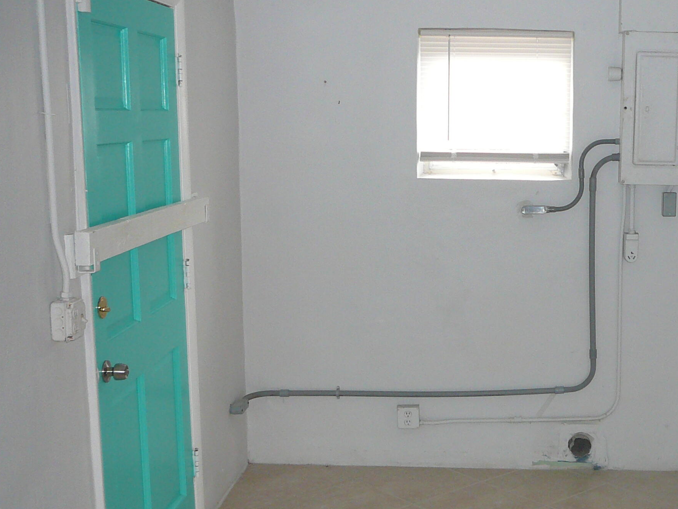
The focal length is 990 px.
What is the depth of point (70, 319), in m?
2.619
